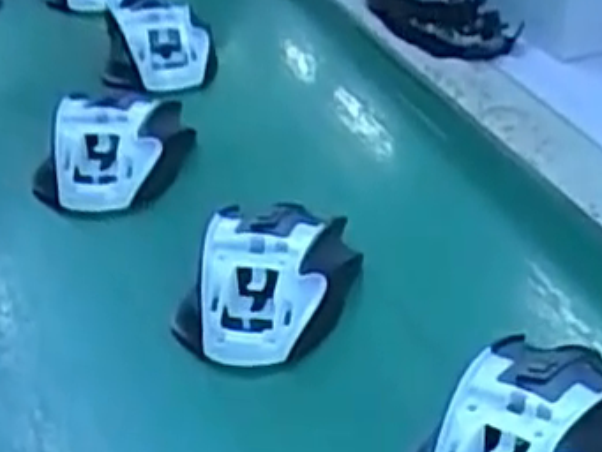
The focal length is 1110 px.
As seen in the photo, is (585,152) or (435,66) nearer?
(585,152)

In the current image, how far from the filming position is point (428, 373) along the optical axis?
1.574 feet

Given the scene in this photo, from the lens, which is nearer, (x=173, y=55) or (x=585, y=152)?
(x=585, y=152)

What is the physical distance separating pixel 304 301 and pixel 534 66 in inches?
14.00

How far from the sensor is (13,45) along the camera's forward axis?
80.9cm

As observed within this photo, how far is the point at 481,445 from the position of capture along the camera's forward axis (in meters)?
0.410

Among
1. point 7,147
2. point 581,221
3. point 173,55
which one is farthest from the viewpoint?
point 173,55

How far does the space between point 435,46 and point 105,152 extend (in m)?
0.270

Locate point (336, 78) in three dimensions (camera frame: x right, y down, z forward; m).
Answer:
(0.027, -0.109, 0.834)

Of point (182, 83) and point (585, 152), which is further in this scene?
point (182, 83)

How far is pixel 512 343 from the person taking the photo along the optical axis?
1.485 feet

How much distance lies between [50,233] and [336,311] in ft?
0.566

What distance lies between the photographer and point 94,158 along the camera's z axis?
2.049 feet

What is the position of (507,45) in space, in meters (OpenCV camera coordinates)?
(0.150, -0.132, 0.807)

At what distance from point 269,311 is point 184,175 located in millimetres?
152

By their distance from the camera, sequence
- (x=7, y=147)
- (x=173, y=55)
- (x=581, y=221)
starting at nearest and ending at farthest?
1. (x=581, y=221)
2. (x=7, y=147)
3. (x=173, y=55)

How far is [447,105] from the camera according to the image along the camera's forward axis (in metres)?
0.730

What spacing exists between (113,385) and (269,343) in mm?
69

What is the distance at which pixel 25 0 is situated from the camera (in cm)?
87.2

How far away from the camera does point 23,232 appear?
60.8 centimetres

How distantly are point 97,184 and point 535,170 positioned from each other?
0.243 meters

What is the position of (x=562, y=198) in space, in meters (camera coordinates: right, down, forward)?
(0.147, -0.016, 0.619)

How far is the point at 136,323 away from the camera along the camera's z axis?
528mm
